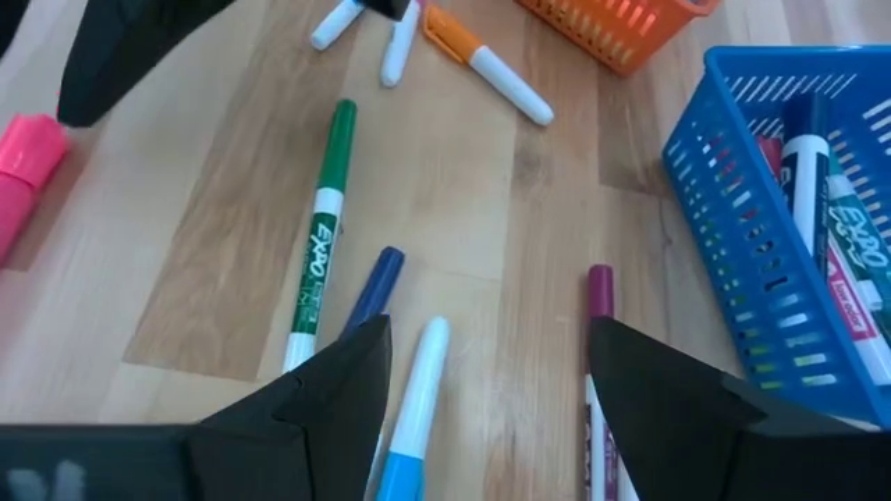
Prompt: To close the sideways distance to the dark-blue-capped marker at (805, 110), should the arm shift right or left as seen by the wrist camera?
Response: right

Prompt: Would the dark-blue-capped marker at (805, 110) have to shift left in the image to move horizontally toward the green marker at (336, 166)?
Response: yes

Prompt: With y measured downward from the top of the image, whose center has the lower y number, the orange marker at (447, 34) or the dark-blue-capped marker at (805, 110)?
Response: the orange marker

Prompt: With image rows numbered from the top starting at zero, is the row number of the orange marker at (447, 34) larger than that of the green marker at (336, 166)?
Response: no

